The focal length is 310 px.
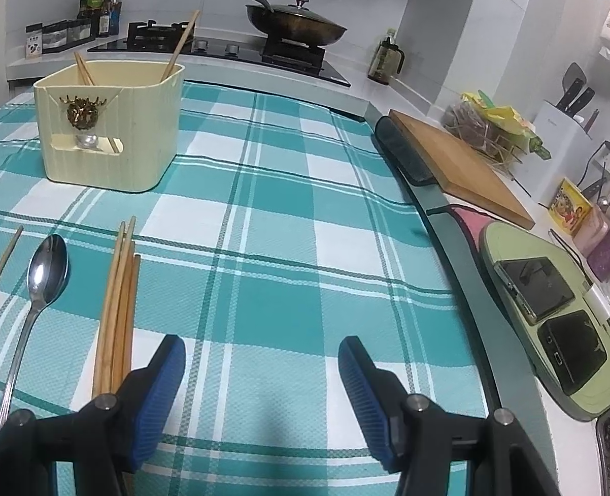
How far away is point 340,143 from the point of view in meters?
0.574

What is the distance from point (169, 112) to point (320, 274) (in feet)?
0.801

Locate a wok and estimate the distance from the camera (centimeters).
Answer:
(291, 23), 70.8 centimeters

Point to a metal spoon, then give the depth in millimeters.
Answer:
(37, 302), 178 millimeters

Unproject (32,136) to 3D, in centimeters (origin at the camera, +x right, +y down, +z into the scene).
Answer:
(-43.0, -19.0, 33.5)

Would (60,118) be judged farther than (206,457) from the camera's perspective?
Yes

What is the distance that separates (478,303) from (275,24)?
0.851 metres

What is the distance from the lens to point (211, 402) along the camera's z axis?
7.27 inches

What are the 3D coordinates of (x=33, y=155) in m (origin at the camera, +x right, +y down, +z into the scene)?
(-0.379, -0.139, 0.303)

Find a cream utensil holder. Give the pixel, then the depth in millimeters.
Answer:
[108, 124], 248 millimeters

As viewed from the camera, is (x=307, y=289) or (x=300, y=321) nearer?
(x=300, y=321)

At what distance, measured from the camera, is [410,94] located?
0.924 meters

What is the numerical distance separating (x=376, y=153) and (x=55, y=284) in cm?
57.8

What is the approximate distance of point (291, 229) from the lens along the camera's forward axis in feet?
1.117

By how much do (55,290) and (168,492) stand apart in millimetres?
177

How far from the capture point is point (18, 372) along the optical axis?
0.449 ft

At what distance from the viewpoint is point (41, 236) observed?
0.225m

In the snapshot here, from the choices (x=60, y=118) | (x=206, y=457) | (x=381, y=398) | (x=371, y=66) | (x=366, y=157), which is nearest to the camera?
(x=381, y=398)

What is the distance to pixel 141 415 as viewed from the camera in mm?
65

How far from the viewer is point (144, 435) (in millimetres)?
63

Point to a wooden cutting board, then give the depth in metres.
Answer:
[464, 165], 0.481 metres
